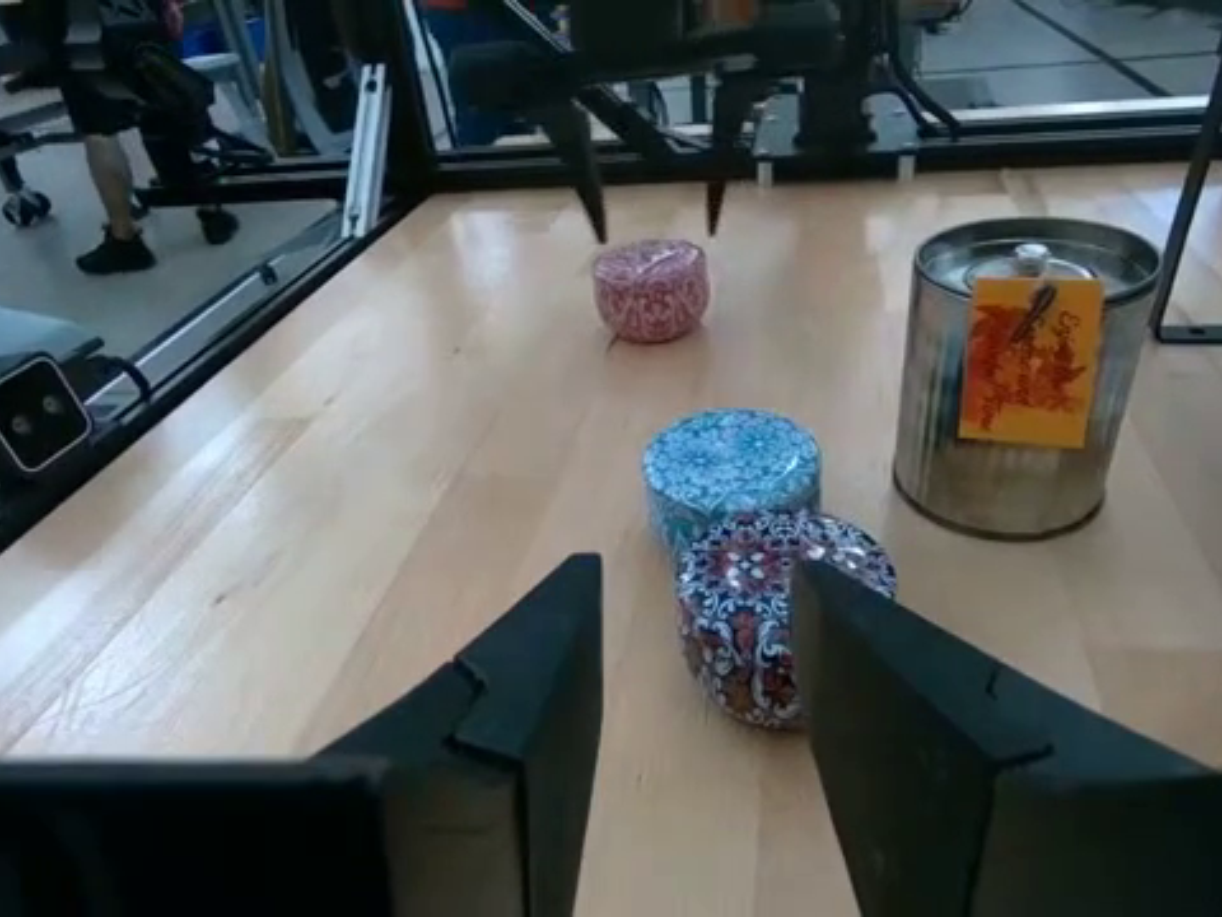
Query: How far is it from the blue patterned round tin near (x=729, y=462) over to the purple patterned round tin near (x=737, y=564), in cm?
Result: Around 5.5cm.
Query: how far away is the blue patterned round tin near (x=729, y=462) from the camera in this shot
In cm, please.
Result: Around 28.4cm.
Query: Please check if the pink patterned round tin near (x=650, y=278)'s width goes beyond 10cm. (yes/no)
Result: No.
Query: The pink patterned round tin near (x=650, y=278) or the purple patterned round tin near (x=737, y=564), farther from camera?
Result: The pink patterned round tin.
